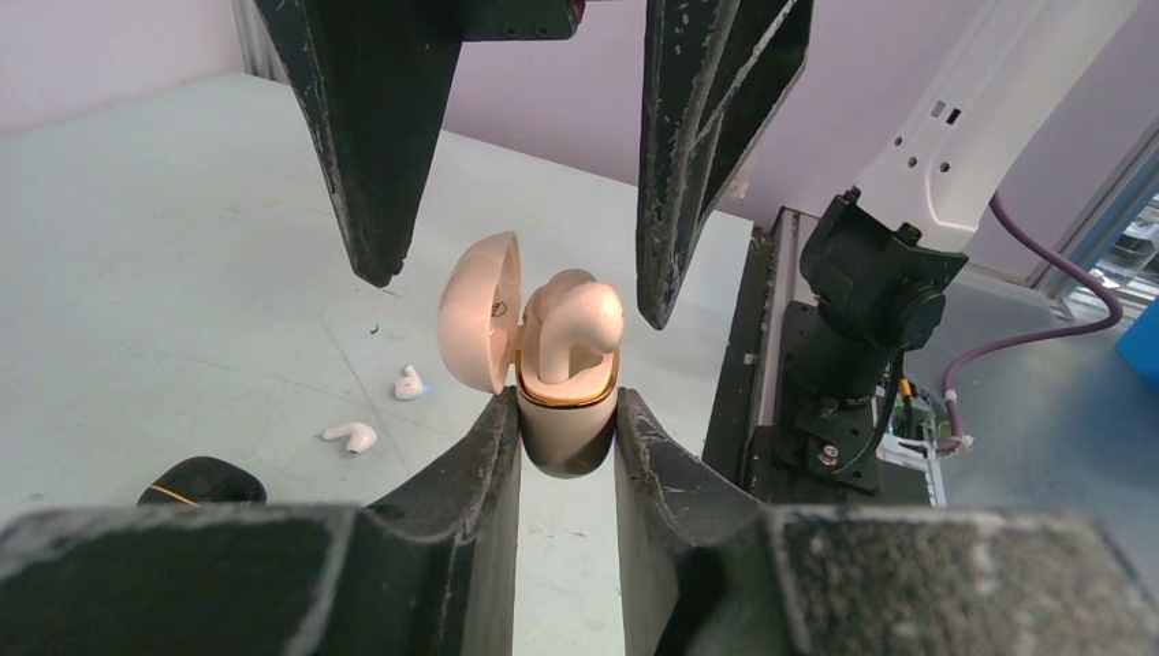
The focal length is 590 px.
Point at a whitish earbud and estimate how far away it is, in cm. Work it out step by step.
Position in the image: (585, 317)
Endpoints: (541, 332), (622, 332)
Span in pixels = 622 - 541 = 81 px
Physical span ≈ 1.6 cm
Distance from the camera = focal length × physical span / span in pixels = 590 × 1.6 / 81 = 11.7 cm
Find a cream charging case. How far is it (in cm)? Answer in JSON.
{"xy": [488, 342], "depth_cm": 11.5}
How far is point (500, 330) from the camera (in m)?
0.12
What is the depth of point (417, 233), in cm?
54.2
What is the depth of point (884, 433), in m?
0.43
